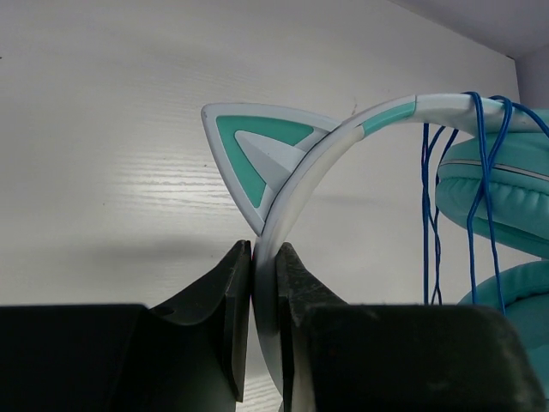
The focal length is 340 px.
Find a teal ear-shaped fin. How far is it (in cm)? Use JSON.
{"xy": [260, 142], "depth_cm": 11.5}
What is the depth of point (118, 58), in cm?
29.6
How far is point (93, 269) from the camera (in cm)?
26.5
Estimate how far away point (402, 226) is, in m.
0.446
